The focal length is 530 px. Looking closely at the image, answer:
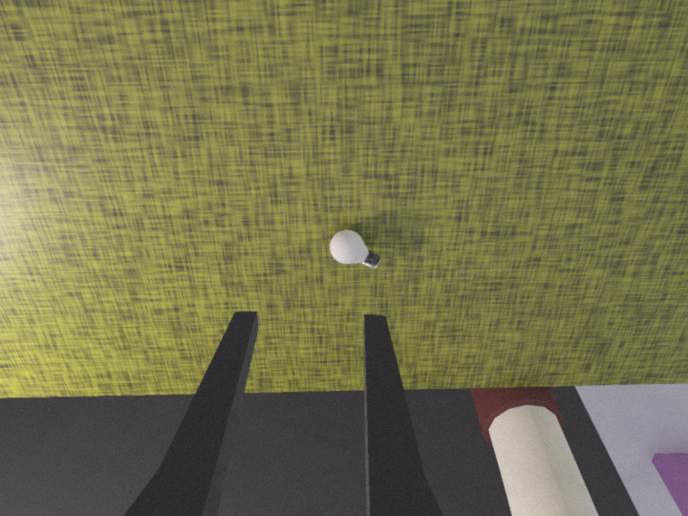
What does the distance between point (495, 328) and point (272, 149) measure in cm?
28.8

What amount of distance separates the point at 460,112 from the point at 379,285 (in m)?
0.18

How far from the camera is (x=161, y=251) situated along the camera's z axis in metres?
0.48

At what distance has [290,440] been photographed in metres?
0.91

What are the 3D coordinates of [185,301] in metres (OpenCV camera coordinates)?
(-0.154, 0.042, 0.515)

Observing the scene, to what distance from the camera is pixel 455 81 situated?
15.84 inches

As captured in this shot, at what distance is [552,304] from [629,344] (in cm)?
10.8

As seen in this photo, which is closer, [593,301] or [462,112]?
[462,112]

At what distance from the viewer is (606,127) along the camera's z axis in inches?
16.72

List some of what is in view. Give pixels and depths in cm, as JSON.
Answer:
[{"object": "bulb", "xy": [353, 249], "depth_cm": 45.2}]

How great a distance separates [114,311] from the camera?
52.1 centimetres

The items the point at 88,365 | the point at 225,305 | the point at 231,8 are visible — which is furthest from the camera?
the point at 88,365

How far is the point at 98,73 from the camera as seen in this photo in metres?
0.39

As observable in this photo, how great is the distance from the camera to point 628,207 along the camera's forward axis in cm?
46.6

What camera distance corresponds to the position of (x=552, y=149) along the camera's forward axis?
43.4 cm

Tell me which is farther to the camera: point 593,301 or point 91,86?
point 593,301

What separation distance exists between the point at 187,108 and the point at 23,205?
17.5 centimetres

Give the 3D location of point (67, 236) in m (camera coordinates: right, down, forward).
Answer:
(-0.246, -0.019, 0.472)
